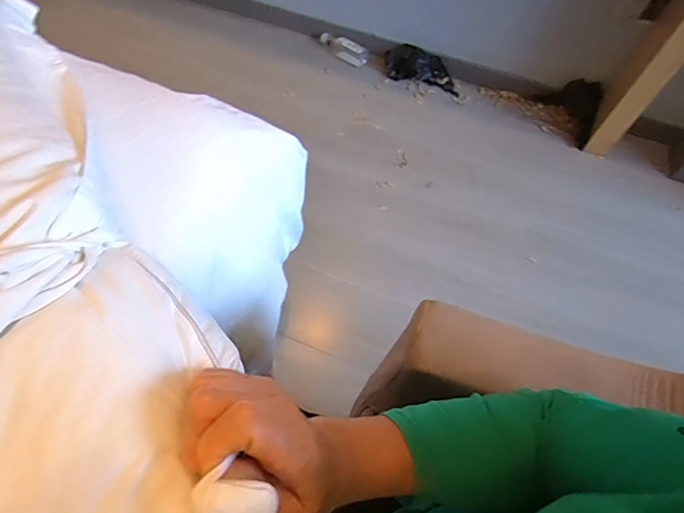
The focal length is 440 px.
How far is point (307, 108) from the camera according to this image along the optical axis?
145.4 centimetres

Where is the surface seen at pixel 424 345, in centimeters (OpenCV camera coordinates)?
(8.3, 9.0, 47.1)

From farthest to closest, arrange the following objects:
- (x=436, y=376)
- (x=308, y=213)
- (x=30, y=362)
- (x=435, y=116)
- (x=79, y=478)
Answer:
(x=435, y=116)
(x=308, y=213)
(x=436, y=376)
(x=30, y=362)
(x=79, y=478)

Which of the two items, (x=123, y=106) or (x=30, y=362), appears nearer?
(x=30, y=362)

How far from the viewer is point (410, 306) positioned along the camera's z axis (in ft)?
3.79

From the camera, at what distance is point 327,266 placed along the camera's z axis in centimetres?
119.2

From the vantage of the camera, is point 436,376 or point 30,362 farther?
point 436,376

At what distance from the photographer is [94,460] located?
0.730 ft

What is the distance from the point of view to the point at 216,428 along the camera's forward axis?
0.720ft

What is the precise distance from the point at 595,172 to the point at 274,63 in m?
1.07

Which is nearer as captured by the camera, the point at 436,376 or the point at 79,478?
the point at 79,478

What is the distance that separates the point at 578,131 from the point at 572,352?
4.220 feet

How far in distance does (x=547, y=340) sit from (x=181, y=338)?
1.288 ft

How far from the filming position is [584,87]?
4.940ft

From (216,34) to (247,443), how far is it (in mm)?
1513

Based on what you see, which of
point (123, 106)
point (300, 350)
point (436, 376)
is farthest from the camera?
point (300, 350)

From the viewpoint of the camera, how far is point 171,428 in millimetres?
245

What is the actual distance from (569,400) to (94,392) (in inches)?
13.41

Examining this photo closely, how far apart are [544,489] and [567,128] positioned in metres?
1.50

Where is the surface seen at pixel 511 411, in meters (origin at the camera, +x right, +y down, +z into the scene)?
(0.133, 0.123, 0.373)

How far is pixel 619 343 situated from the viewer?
4.034 feet

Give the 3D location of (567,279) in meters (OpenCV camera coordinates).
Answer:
(0.612, 0.059, 1.274)

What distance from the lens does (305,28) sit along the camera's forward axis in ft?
5.24
